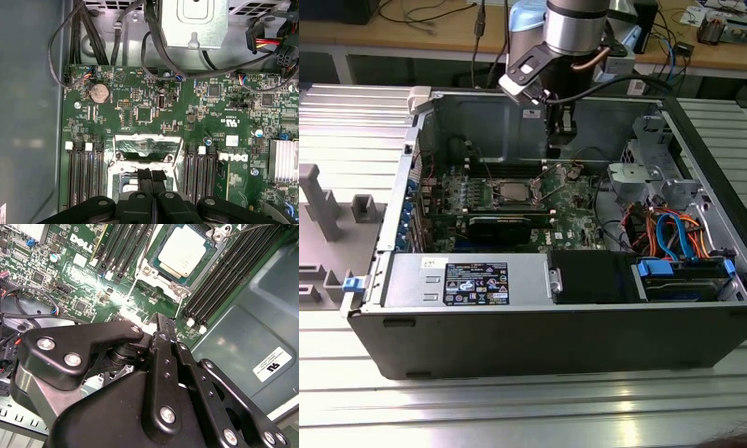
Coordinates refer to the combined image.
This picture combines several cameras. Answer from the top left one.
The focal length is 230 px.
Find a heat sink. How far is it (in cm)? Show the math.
Location: (292, 161)
Edge pixels: (292, 182), (294, 141)
Apparent size = √((294 - 292)² + (182 - 141)²) = 41 px
Actual size ≈ 4.3 cm
Distance = focal length · actual size / apparent size = 230 · 4.3 / 41 = 24.1 cm
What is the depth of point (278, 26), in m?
0.245
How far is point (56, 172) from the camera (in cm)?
24.0
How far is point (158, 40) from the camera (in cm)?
17.3
